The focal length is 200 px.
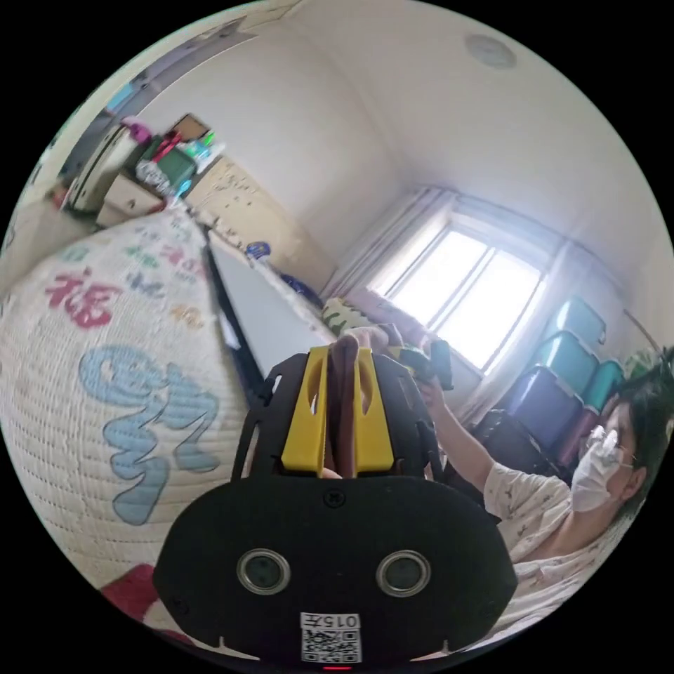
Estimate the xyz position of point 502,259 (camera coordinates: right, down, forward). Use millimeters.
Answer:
(2375, -1254, 2146)

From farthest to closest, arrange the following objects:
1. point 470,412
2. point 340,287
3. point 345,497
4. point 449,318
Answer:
1. point 340,287
2. point 449,318
3. point 470,412
4. point 345,497

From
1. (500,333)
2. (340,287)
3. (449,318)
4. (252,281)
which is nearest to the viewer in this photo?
(252,281)

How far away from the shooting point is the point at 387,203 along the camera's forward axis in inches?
121.21

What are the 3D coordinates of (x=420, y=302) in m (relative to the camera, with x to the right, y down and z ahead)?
(1.175, -0.619, 2.740)

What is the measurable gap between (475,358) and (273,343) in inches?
95.67

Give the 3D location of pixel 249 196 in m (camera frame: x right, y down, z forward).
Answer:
(-1.127, -1.835, 1.870)

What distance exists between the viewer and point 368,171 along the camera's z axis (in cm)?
247.1

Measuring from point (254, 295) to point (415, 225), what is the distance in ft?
9.330

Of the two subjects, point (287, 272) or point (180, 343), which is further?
point (287, 272)

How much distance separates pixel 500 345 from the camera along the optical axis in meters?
1.935

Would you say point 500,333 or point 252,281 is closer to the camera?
point 252,281

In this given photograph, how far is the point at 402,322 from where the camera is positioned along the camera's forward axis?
179.0cm

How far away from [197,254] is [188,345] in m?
0.771

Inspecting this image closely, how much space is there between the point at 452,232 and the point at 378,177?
157.3 centimetres

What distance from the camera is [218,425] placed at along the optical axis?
0.236 metres

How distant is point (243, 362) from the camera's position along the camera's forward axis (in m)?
0.388

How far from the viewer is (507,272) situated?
206.6cm

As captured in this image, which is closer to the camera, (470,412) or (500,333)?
(470,412)

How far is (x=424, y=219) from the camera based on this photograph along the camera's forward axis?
2547 mm

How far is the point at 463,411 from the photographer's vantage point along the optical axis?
1.629m

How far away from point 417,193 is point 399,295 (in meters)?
2.040

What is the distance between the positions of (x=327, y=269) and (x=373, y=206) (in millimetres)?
1438
